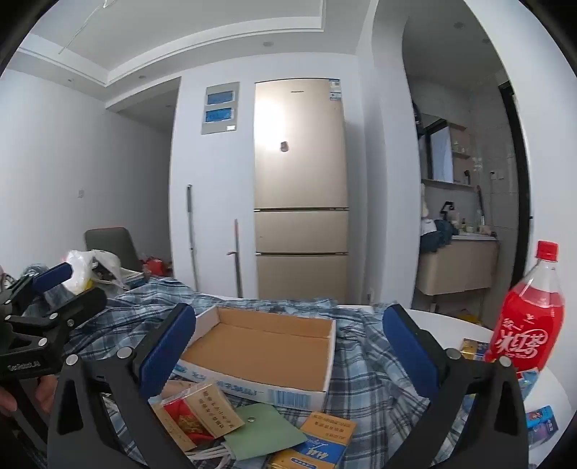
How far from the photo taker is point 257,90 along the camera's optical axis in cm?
112.2

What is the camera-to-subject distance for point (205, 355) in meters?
0.311

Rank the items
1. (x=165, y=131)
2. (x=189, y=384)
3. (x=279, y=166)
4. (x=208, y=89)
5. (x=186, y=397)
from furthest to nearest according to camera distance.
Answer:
1. (x=165, y=131)
2. (x=208, y=89)
3. (x=279, y=166)
4. (x=189, y=384)
5. (x=186, y=397)

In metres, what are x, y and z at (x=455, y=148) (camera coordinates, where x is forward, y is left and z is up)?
(1.457, -1.526, 0.844)

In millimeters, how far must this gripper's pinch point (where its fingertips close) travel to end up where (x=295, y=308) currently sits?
380

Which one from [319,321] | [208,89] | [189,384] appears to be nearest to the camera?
[189,384]

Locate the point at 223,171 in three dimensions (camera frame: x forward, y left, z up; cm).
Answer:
(171.8, 52.8, 57.2)

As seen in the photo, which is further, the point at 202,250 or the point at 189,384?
the point at 202,250

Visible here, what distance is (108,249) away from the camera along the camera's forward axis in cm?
88.6

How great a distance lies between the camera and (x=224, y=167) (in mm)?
1713

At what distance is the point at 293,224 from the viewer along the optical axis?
1222 millimetres

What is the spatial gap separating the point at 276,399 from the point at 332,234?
1.052 m

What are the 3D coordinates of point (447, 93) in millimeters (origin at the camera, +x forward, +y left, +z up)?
(1397, -1594, 1462)

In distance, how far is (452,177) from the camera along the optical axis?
1527 mm

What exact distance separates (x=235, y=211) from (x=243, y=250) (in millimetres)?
327

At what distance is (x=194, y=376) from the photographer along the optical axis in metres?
0.238

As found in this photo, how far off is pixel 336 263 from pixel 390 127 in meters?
0.924

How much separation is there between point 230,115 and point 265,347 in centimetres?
186.3

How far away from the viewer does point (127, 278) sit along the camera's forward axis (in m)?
0.546

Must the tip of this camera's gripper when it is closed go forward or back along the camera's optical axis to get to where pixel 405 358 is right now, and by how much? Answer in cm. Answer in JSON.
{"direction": "back", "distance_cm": 5.5}

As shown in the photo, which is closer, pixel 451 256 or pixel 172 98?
pixel 451 256

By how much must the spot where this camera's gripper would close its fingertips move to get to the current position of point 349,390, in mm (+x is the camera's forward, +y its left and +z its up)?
(111, -82, -164)

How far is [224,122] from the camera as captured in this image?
5.439 feet

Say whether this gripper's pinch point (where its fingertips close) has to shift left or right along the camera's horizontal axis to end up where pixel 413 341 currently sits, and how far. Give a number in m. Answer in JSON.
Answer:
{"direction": "right", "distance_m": 0.048}

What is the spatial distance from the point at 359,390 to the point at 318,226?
1.016 metres

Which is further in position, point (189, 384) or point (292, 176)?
point (292, 176)

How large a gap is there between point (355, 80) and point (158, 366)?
2154 mm
